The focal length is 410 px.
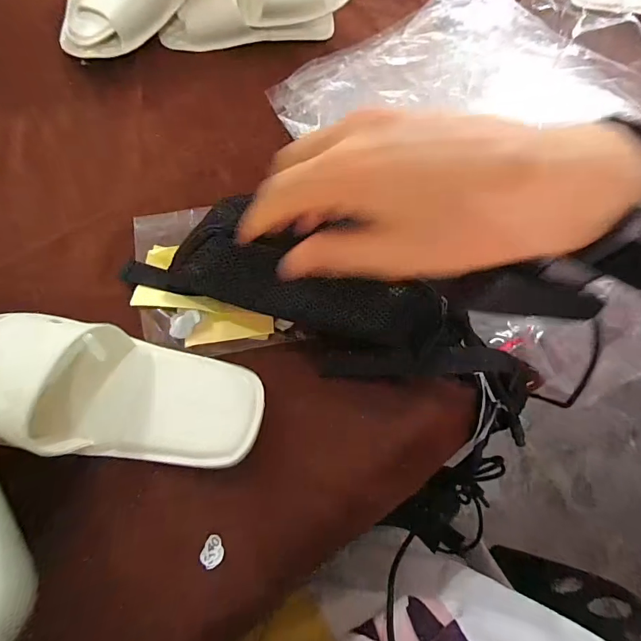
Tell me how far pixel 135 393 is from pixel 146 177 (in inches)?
11.28

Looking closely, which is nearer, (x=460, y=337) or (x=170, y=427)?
(x=170, y=427)

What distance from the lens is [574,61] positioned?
1.507ft

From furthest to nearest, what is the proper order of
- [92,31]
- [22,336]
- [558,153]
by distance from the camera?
[92,31] → [22,336] → [558,153]

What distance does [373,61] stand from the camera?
490mm

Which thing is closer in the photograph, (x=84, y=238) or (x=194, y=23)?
(x=84, y=238)

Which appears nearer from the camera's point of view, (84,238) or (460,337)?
(460,337)

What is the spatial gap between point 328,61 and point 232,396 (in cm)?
39.9

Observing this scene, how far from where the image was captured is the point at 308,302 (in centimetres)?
38.7

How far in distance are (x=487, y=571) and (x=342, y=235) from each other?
493mm

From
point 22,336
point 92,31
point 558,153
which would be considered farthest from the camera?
point 92,31

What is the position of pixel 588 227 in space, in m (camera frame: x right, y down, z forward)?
(0.090, -0.031, 0.139)

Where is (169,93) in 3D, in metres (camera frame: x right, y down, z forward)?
(-0.200, -0.301, 0.547)

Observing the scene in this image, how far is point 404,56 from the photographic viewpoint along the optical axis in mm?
494

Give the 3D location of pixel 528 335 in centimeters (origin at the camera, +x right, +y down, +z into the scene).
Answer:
(18.8, 1.4, 37.3)

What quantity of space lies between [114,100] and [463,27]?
0.445 m

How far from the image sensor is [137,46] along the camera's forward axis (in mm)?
545

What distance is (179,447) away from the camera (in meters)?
0.329

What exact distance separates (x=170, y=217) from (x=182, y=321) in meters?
0.129

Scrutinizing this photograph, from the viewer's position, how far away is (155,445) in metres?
0.332

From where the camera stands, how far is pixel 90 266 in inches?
17.21

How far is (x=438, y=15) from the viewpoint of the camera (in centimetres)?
50.1

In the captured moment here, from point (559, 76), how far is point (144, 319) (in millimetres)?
519
